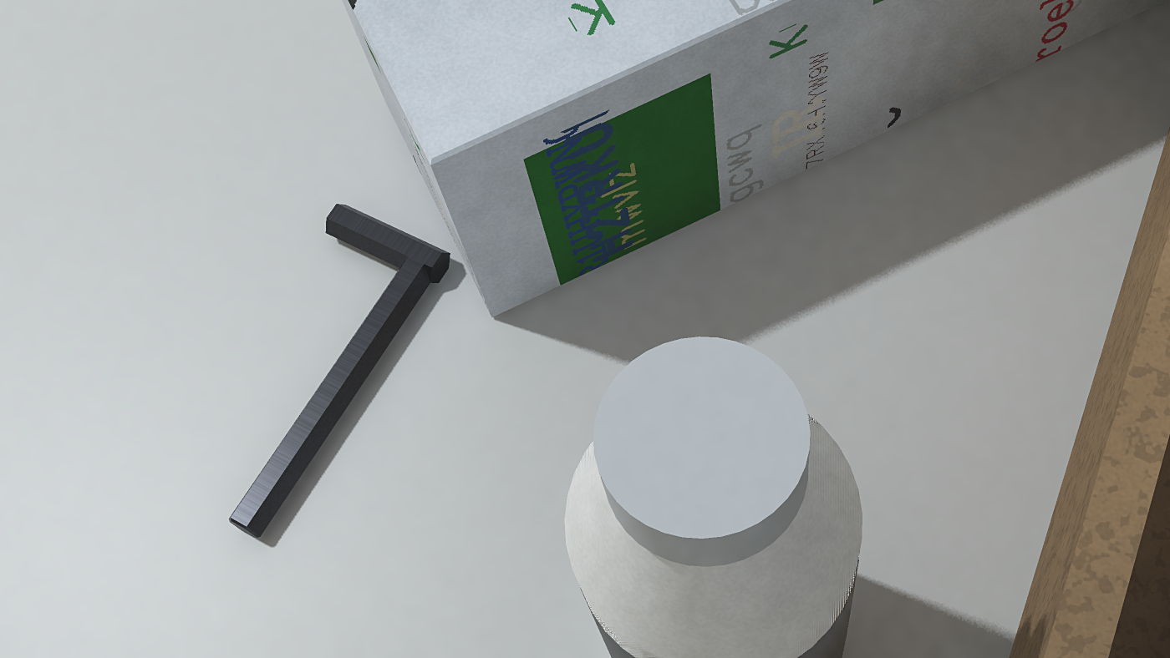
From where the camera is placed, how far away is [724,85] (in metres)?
0.30

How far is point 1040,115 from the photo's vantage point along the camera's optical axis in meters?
0.35

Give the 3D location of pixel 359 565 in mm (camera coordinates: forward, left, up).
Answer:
(320, 50, -53)

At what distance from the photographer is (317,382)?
34.1 cm

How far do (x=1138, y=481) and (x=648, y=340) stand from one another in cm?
13.0

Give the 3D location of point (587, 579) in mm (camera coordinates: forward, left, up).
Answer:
(225, 0, -39)

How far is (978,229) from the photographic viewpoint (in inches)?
13.30

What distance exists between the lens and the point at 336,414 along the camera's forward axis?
0.33m

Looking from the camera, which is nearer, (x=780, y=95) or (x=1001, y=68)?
(x=780, y=95)

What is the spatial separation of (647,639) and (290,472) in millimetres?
130

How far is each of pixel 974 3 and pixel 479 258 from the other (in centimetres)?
12.4

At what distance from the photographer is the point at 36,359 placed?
354mm

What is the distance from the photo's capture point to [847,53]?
12.38 inches

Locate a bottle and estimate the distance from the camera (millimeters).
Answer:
[713,512], 193 millimeters

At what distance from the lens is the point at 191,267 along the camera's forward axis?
0.36 metres

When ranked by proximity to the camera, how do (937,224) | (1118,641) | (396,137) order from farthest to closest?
(396,137), (937,224), (1118,641)

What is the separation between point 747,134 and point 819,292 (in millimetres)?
41

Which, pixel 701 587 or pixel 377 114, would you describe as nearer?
pixel 701 587
